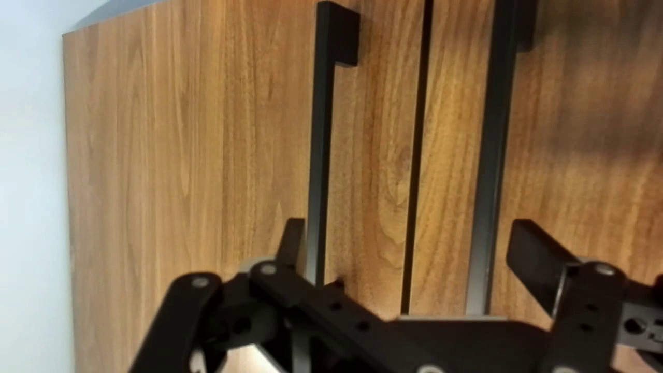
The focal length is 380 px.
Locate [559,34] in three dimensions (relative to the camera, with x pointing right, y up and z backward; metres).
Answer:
(0.110, 0.075, -0.186)

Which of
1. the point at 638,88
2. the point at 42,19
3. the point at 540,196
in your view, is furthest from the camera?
the point at 42,19

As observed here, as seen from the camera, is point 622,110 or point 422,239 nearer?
point 622,110

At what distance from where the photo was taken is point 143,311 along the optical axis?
480mm

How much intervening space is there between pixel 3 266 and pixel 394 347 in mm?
721

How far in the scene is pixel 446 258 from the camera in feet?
0.740

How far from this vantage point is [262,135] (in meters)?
0.323

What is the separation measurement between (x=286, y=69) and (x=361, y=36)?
7.4 centimetres

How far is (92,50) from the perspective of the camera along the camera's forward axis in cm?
52.7

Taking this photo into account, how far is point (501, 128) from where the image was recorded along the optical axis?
0.170m

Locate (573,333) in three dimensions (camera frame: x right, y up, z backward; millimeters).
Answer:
(51, -31, -81)

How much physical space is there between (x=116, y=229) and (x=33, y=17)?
1.170ft

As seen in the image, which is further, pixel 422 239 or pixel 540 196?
pixel 422 239

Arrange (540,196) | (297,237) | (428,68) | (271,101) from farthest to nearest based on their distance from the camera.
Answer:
(271,101), (428,68), (540,196), (297,237)

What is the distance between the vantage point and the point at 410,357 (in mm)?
72

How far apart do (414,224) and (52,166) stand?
623 mm

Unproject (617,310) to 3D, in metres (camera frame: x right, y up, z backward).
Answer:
(0.066, -0.029, -0.089)

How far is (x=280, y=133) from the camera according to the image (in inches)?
12.21

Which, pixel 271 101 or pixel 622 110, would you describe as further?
pixel 271 101

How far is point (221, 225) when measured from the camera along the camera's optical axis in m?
0.366

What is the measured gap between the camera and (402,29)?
236 millimetres

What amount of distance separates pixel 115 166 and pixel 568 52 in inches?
20.28

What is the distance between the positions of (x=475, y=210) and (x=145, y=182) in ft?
1.327
